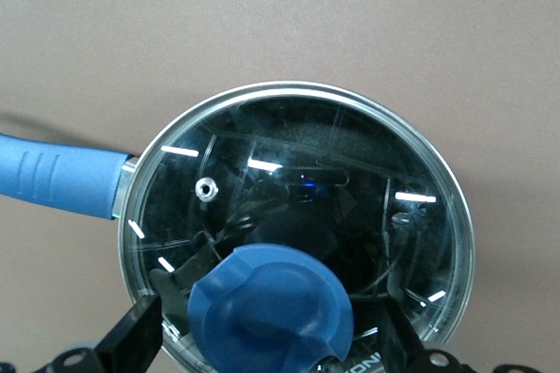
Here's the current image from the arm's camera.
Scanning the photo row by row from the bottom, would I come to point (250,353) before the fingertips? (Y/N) Y
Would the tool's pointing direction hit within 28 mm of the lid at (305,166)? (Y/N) N
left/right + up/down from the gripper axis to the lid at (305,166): right by 15 mm / up by 61 mm
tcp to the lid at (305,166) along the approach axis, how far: 16 mm
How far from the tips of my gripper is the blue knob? 30 mm
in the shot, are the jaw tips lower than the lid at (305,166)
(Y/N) Y
